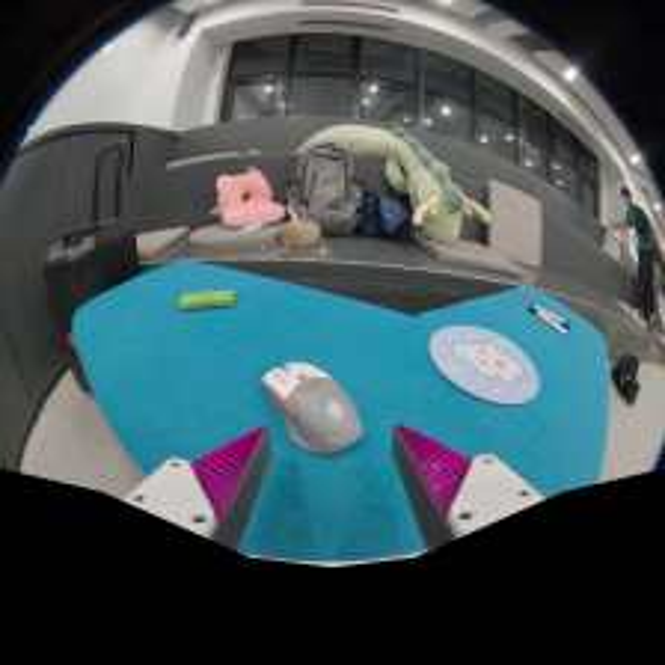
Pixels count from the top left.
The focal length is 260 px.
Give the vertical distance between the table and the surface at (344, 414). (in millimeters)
30

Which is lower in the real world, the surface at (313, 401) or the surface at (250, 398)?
surface at (250, 398)

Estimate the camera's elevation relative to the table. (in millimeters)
211

